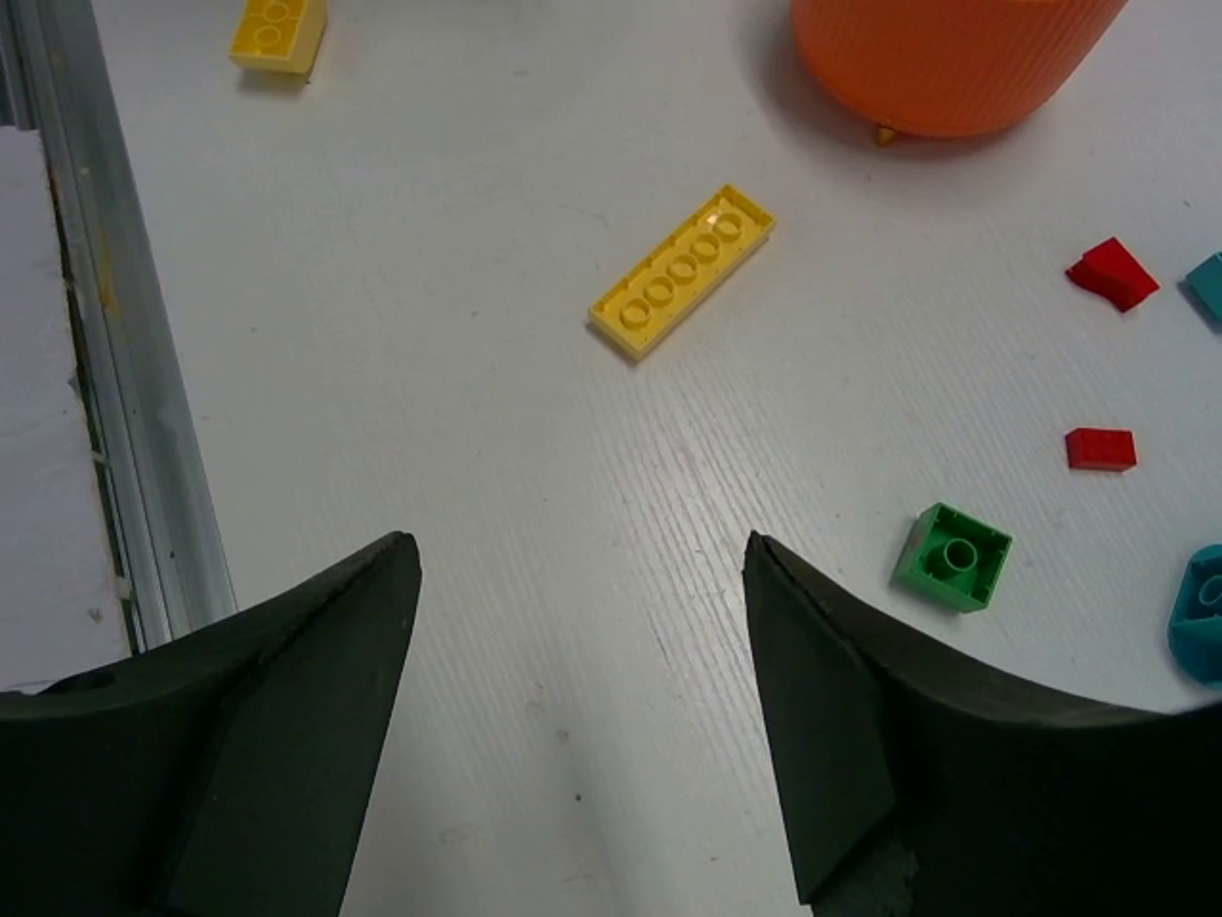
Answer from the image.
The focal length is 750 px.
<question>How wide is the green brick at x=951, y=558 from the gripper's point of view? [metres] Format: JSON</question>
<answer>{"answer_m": 0.036}</answer>
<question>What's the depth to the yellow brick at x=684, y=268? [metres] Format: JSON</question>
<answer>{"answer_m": 0.348}</answer>
